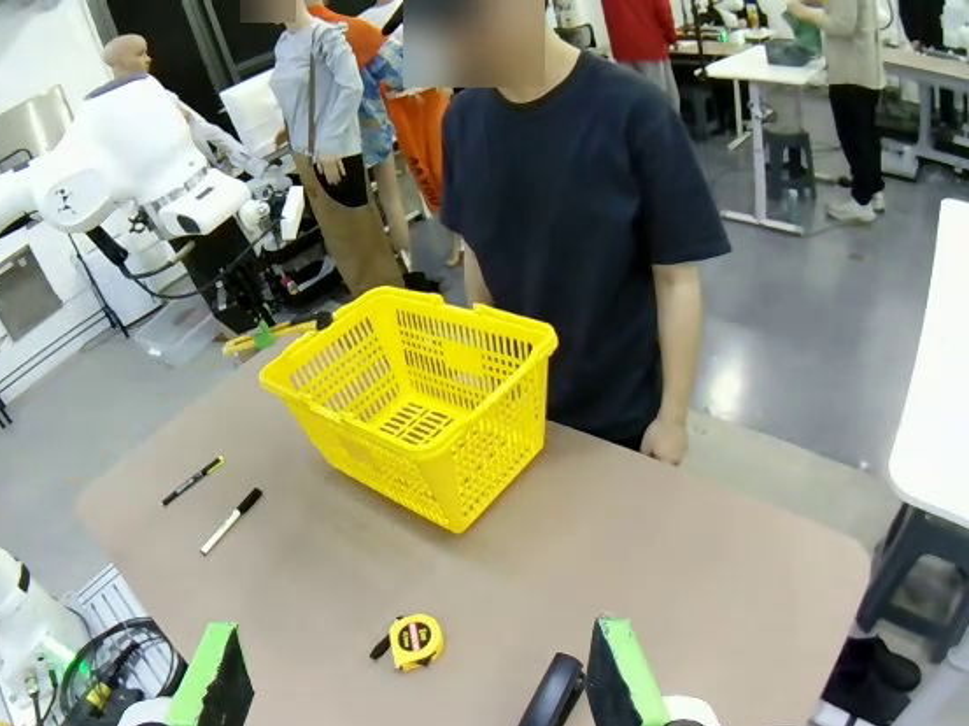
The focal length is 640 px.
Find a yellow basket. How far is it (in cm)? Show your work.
Position in the image: (421, 393)
Edges: (325, 331), (538, 450)
Size in pixels = sqrt((538 - 325)^2 + (450 - 331)^2) = 244 px
Real size ≈ 35.8 cm
Depth = focal length * real size / size in pixels = 640 * 35.8 / 244 = 93.9 cm
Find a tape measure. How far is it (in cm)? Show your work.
Position in the image: (414, 639)
Edges: (394, 667), (433, 617)
Size in pixels = sqrt((433 - 394)^2 + (667 - 617)^2) = 63 px
Real size ≈ 7.1 cm
Depth = focal length * real size / size in pixels = 640 * 7.1 / 63 = 72.1 cm
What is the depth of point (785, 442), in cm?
189.5
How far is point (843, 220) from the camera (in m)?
2.834
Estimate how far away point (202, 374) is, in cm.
324.9
